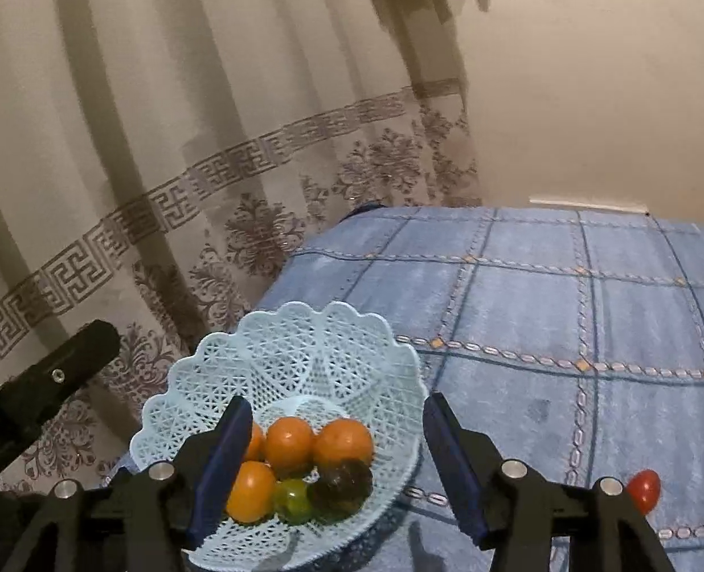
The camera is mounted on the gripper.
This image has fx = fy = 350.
[request] What is the depth value of the spot at pixel x=221, y=39?
(1) 36.2 centimeters (2) 69.2 centimeters
[reply] 1
[request] Is the spot at pixel x=176, y=366 located more distant from the camera compared to the spot at pixel x=190, y=33?
(1) No (2) Yes
[reply] 1
[request] which is deeper the spot at pixel x=485, y=79 or the spot at pixel x=224, y=535
(1) the spot at pixel x=224, y=535 (2) the spot at pixel x=485, y=79
[reply] 2
[request] what is distance of the spot at pixel x=158, y=214 to the camera
(1) 32.1 centimeters (2) 6.9 centimeters (3) 14.9 centimeters
[reply] 1
[request] Quick one: depth of the spot at pixel x=80, y=124?
(1) 26.5 centimeters (2) 10.0 centimeters (3) 43.2 centimeters (4) 16.3 centimeters
[reply] 1
